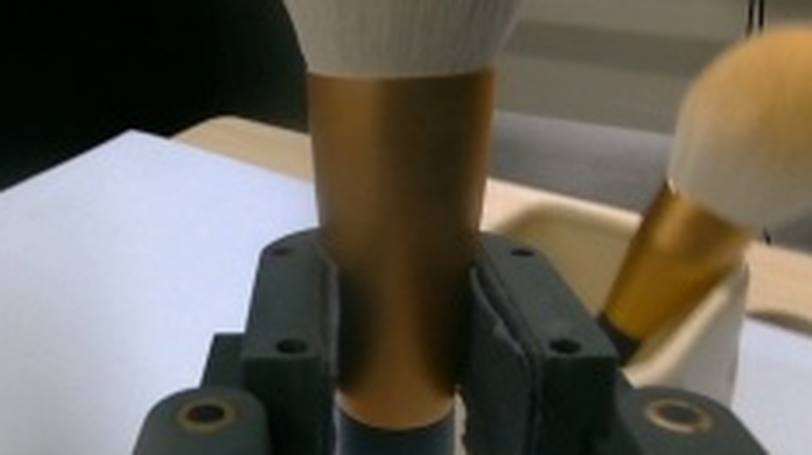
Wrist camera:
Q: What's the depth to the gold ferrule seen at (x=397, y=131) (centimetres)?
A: 7
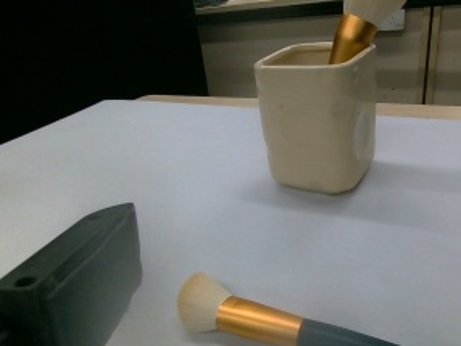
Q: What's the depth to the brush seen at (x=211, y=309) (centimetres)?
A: 19
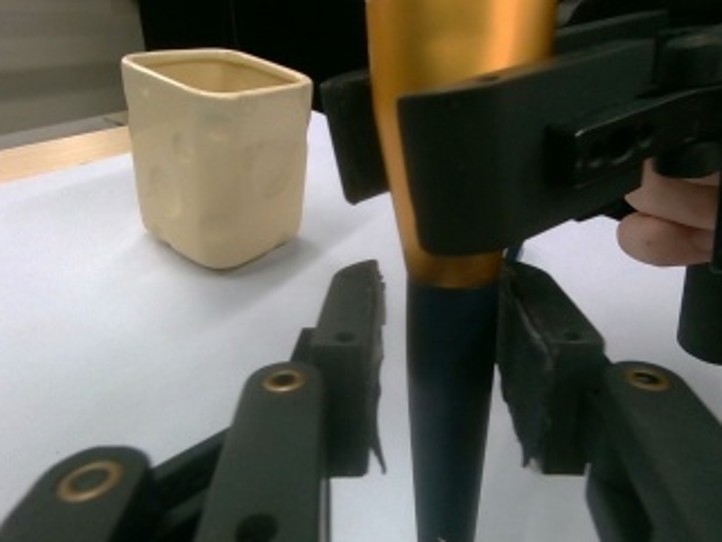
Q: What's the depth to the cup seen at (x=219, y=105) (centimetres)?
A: 24
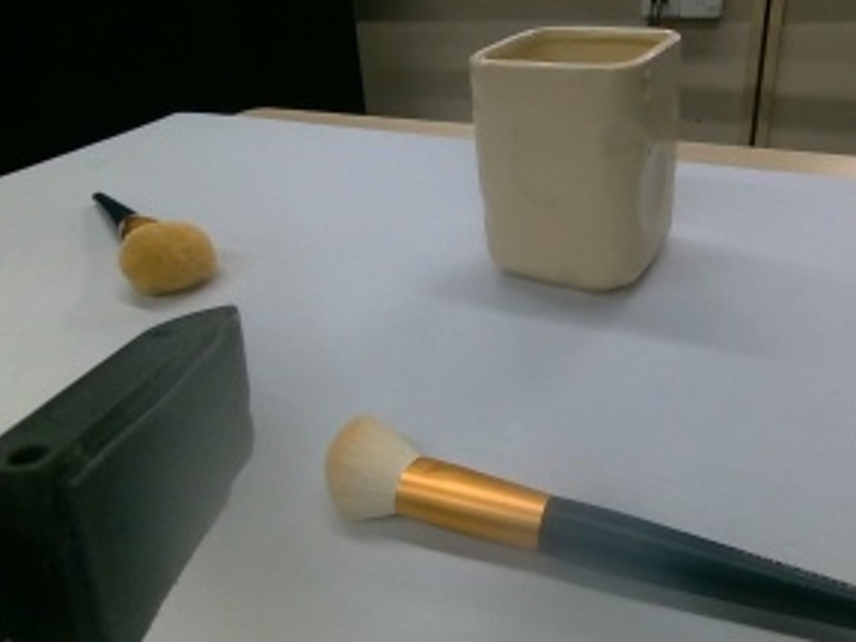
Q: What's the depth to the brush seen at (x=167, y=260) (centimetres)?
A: 34
